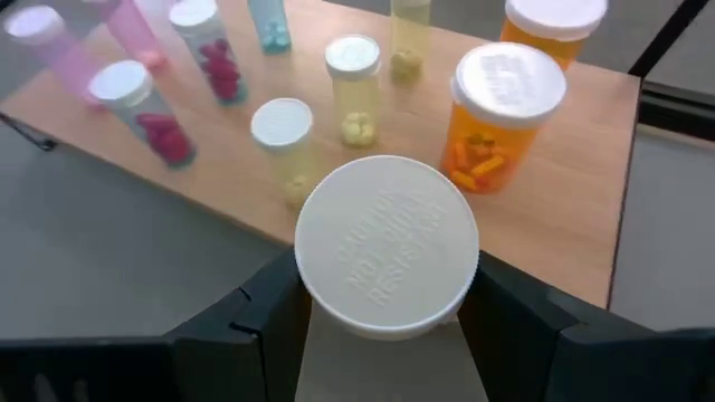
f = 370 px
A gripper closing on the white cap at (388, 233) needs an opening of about 4.5 centimetres.
